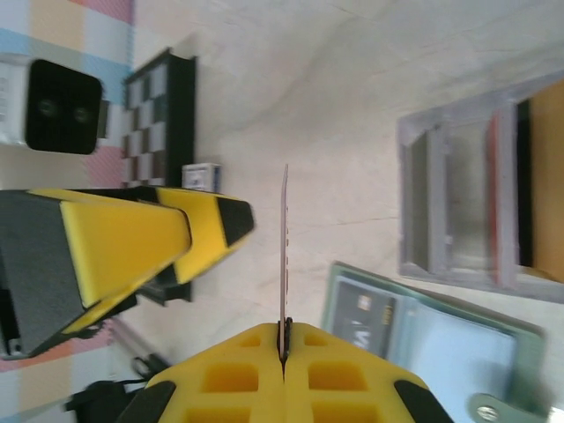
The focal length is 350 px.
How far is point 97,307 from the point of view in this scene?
0.389 ft

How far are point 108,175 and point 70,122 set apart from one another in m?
0.604

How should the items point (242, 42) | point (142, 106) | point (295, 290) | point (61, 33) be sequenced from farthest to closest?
point (61, 33) → point (142, 106) → point (242, 42) → point (295, 290)

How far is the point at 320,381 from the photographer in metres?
0.072

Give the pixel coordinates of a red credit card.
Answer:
(284, 255)

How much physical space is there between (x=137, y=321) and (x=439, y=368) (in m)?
0.559

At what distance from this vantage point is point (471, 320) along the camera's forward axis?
23.1cm

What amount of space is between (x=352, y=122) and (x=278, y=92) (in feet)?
0.347

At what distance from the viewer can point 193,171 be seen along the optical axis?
0.459 m

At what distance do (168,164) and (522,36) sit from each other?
1.318ft

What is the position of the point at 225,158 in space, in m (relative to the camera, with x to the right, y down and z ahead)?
(-0.067, -0.070, 0.443)

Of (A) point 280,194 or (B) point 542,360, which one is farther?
(A) point 280,194

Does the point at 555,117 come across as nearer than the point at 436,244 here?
Yes

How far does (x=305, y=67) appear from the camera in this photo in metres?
0.344

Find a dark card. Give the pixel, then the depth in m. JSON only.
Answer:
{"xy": [360, 313], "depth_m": 0.290}

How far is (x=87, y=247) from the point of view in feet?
0.360

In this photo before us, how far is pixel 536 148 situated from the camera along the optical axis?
169mm

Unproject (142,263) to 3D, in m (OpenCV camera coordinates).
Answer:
(-0.046, 0.017, 0.118)

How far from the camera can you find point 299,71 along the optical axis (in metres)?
0.350
